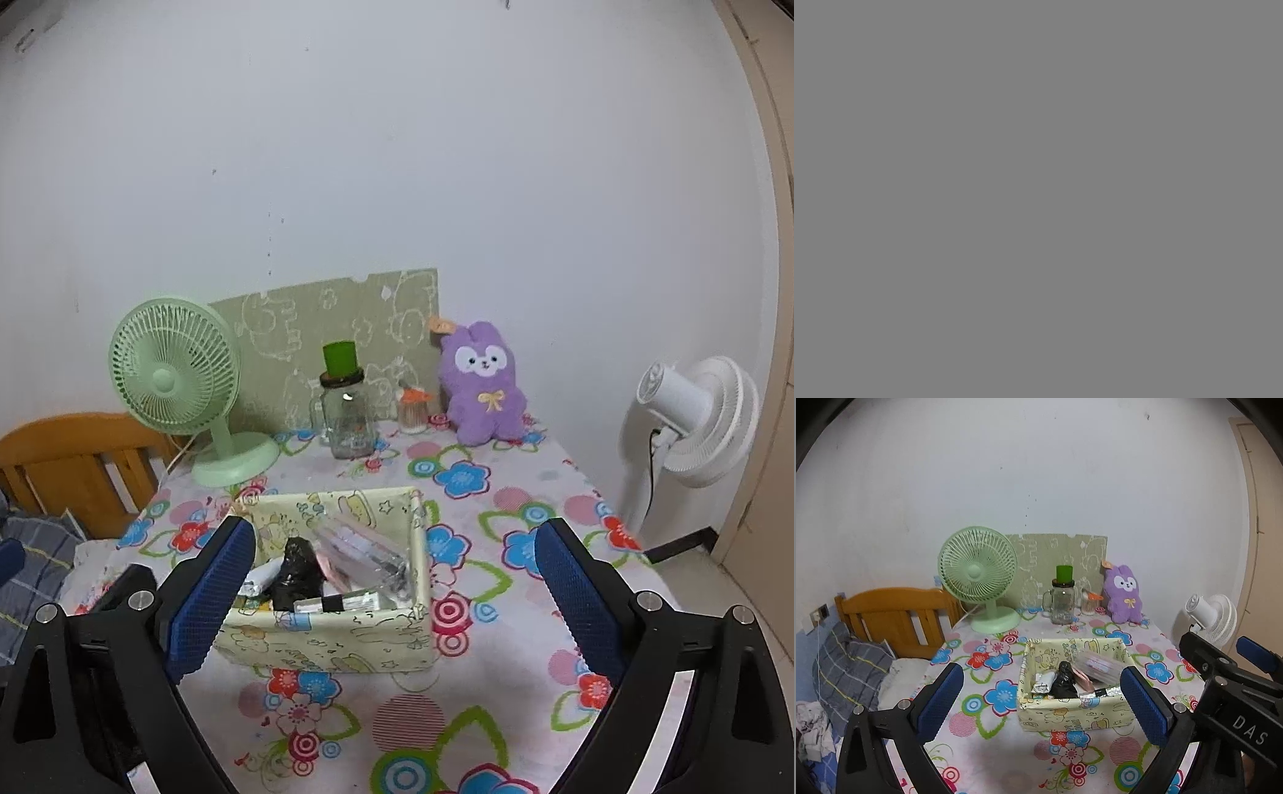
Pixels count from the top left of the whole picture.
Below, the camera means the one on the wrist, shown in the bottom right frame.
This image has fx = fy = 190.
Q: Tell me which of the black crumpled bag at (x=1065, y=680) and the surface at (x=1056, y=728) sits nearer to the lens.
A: Looks like the surface at (x=1056, y=728).
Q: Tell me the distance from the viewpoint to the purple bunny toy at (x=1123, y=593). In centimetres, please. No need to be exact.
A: 61 centimetres.
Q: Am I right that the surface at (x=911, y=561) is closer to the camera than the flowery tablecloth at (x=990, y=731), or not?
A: no
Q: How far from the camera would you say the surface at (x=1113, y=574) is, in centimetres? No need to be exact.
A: That's 65 centimetres.
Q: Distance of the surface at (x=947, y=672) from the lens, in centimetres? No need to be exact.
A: The camera is 9 centimetres from the surface at (x=947, y=672).
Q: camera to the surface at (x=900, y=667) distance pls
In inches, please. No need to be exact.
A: Roughly 21 inches.
